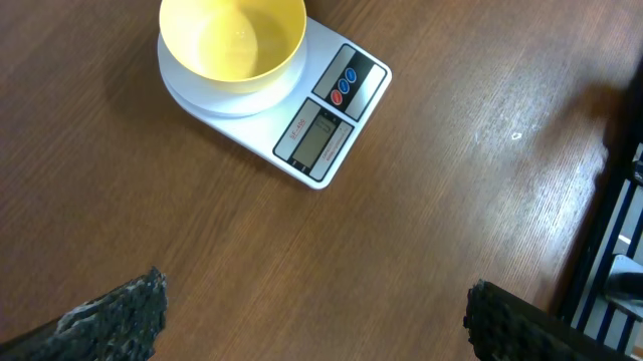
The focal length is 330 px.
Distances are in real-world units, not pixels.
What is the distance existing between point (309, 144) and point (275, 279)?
0.132 meters

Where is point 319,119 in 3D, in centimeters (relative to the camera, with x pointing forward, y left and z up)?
(32.3, 0.2, 6.1)

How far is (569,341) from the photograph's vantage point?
63mm

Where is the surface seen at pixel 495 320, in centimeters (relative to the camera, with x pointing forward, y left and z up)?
(8.5, -4.6, -3.7)

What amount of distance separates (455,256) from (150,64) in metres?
0.375

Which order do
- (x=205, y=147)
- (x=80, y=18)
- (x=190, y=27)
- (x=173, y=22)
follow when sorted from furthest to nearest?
(x=80, y=18), (x=205, y=147), (x=190, y=27), (x=173, y=22)

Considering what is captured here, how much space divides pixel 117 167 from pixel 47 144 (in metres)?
0.073

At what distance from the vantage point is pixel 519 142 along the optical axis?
0.356m

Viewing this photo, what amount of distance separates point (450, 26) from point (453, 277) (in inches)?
11.17

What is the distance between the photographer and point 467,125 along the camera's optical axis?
355 millimetres

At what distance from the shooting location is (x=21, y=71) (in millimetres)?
334

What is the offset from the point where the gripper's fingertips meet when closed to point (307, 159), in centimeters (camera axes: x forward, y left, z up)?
(22.0, 1.3, 5.4)

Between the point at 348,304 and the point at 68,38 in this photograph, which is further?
the point at 68,38

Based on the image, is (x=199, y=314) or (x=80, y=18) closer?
(x=199, y=314)

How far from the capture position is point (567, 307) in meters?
0.316

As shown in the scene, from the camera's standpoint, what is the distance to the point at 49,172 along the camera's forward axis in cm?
31.5

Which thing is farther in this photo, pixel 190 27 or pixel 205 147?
pixel 205 147

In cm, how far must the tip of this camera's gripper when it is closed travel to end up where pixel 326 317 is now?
22.9

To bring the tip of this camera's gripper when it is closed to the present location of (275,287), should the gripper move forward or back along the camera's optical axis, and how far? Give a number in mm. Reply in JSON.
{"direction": "forward", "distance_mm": 211}

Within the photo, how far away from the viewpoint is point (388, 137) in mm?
346

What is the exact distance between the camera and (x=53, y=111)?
0.328m

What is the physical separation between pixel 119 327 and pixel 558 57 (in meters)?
0.483

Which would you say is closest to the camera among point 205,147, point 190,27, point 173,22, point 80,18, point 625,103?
point 173,22

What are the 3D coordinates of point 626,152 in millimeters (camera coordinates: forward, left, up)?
(357, -337, 31)

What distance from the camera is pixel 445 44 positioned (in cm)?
37.5

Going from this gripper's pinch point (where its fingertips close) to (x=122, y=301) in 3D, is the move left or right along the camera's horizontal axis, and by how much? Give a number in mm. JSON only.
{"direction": "left", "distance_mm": 46}

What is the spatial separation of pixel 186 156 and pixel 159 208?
0.184 feet
